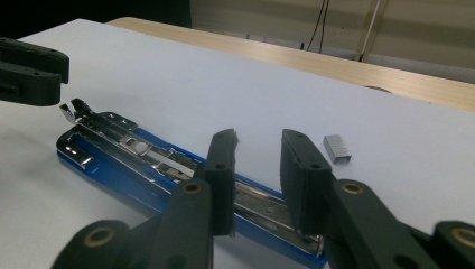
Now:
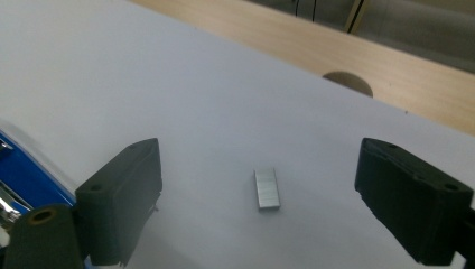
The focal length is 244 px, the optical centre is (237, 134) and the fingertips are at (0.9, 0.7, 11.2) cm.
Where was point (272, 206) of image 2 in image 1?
[345, 156]
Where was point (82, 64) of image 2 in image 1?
[172, 83]
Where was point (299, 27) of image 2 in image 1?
[326, 60]
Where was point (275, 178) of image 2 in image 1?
[341, 140]
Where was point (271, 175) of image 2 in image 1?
[338, 138]
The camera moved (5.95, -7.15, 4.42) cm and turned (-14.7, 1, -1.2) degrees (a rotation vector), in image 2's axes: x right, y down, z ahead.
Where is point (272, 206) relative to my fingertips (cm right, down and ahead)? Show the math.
Same point in image 1: (345, 156)
Lens distortion: small
Without the rotation = (345, 156) rotated by (14.7, -1, 1.2) degrees = (341, 95)
Parallax in y = 95 − 206 = -111 px
Pixels from centre = 95 − 134 = -39 px
Depth = (focal length × move down − pixels from centre × move ahead) / parallax = (244 × (-7.15) − (-39) × 4.42) / (-111) = (-1744.6 − (-172.38)) / (-111) = -1572.22 / (-111) = 14.2 cm
Right of the camera = (x − centre x) × depth / focal length = (272 − 237) × 14.2 / 244 = 2.0 cm
Down from the camera = (y − centre y) × depth / focal length = (206 − 134) × 14.2 / 244 = 4.2 cm
From the fingertips = (right, down, depth) − fingertips = (2.0, 4.2, 14.2) − (0.9, 0.7, 11.2) = (1.1, 3.5, 3.0) cm
Between the fingers? no
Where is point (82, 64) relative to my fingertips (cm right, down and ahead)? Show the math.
Same point in image 1: (172, 83)
Lens distortion: small
Without the rotation = (172, 83) rotated by (14.7, -1, 1.2) degrees = (163, 10)
Parallax in x = 163 − 82 = 81 px
Pixels from centre = 163 − 237 = -74 px
Depth = (focal length × move right − pixels from centre × move ahead) / parallax = (244 × 5.95 − (-74) × 4.42) / 81 = (1451.8 − (-327.08)) / 81 = 1778.88 / 81 = 22.0 cm
Right of the camera = (x − centre x) × depth / focal length = (82 − 237) × 22.0 / 244 = -14.0 cm
Down from the camera = (y − centre y) × depth / focal length = (64 − 134) × 22.0 / 244 = -6.3 cm
From the fingertips = (right, down, depth) − fingertips = (-14.0, -6.3, 22.0) − (0.9, 0.7, 11.2) = (-14.9, -7.0, 10.8) cm
Between the fingers? no
